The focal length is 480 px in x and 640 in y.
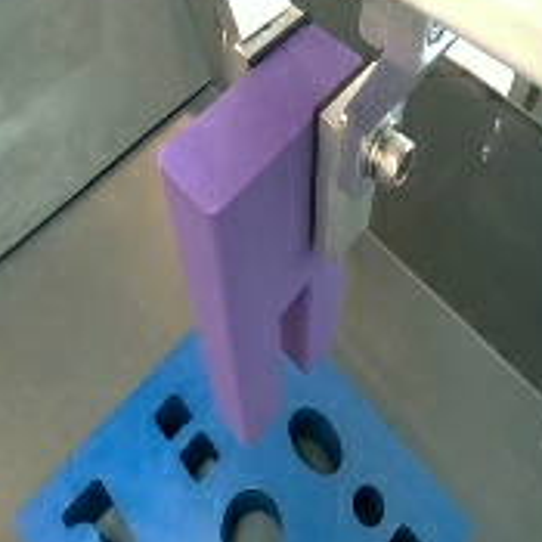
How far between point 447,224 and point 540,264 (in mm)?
83

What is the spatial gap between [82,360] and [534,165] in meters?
0.387

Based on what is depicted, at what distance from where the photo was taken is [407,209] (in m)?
0.449

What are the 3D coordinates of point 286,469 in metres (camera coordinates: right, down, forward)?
(0.011, 0.107, 0.341)

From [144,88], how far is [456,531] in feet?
1.484

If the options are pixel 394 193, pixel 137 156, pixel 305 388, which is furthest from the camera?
pixel 137 156

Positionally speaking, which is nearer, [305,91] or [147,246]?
[305,91]

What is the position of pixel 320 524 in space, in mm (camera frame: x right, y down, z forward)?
(34, 131, 324)

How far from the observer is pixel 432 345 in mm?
436

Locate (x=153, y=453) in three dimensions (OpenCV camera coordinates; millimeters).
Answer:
(-86, 100, 350)

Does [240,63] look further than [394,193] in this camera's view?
No

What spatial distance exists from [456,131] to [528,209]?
68mm

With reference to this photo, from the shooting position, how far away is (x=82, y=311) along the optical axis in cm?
46.2

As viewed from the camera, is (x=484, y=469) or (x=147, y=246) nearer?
(x=484, y=469)

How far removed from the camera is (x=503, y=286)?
40.0cm

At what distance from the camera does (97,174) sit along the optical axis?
1.749 ft

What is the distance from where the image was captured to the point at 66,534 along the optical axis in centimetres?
32.7

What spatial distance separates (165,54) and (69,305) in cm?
23.9

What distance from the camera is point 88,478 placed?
343 mm

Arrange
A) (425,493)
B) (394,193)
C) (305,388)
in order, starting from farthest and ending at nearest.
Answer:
(394,193), (305,388), (425,493)

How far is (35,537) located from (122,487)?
6.2 centimetres

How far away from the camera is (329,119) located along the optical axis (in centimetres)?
11.6

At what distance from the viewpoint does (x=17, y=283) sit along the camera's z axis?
477 mm
